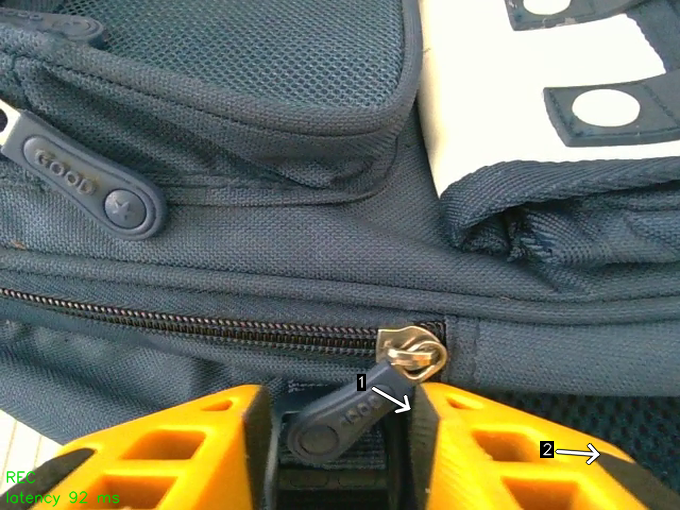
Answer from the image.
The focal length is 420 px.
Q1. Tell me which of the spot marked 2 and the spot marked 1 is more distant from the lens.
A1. the spot marked 1

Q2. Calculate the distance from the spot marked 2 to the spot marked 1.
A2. 3.9cm

